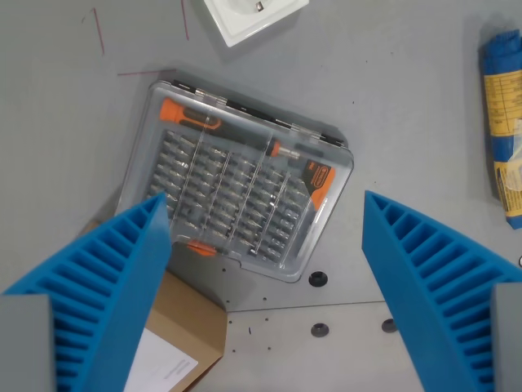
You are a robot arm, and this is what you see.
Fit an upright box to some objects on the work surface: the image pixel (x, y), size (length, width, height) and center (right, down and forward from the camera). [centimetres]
1. clear plastic screwdriver case: [258, 193], [17.0, 13.2, 2.6], [-2.4, -0.9, 41.6] cm

